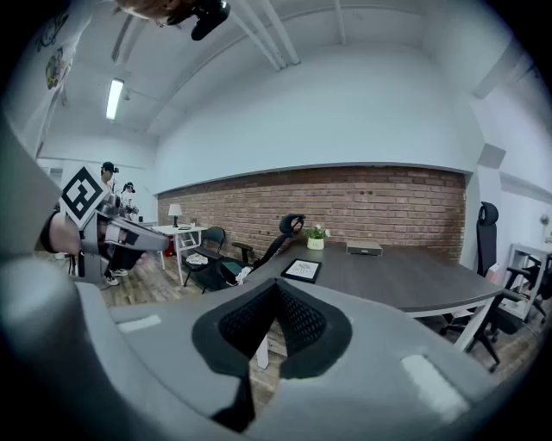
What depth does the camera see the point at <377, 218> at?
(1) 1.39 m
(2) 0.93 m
2

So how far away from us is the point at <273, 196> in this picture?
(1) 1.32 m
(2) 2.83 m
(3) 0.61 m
1

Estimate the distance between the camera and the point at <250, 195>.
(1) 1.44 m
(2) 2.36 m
1

